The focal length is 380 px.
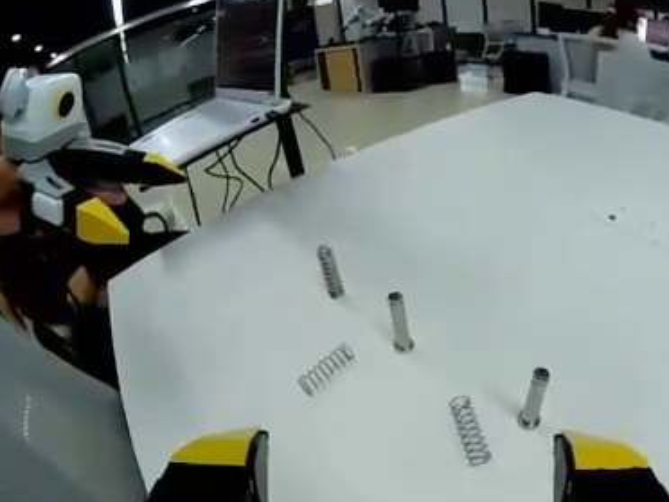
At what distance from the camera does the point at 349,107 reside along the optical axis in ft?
14.692

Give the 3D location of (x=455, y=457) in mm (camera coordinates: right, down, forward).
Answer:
(77, 139, 219)

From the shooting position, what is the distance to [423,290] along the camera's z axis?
0.367 meters

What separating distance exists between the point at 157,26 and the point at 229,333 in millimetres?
6386

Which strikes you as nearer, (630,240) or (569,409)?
(569,409)

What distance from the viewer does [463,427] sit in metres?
0.235

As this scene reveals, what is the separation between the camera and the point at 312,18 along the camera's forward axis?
5457 mm

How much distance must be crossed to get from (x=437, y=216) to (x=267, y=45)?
0.372 metres

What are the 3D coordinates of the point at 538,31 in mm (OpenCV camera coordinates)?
(2531, -2992, 3907)

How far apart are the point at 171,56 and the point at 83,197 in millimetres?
6253

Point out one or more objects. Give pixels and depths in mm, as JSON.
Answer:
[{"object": "pins", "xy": [400, 322], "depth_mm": 294}]

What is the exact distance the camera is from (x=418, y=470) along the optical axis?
0.220 meters

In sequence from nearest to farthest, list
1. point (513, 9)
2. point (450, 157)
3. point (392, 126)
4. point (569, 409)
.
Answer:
1. point (569, 409)
2. point (450, 157)
3. point (392, 126)
4. point (513, 9)

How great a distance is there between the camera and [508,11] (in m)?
4.546

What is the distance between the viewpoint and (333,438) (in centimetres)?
25.7

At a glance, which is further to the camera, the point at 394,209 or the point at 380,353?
the point at 394,209

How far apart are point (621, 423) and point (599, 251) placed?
0.221 metres

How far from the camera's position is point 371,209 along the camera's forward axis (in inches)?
20.92
